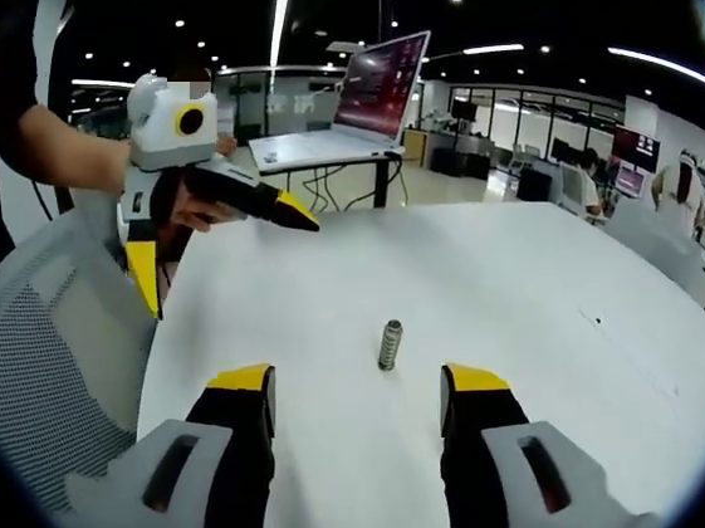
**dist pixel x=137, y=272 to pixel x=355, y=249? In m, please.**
about 0.351 m

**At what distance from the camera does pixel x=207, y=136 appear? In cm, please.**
about 18.6 cm

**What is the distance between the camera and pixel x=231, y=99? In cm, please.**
about 454.3 cm

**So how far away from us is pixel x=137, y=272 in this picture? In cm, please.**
about 11.6 cm

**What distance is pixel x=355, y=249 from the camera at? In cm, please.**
about 44.2 cm

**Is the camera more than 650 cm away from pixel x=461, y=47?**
nope

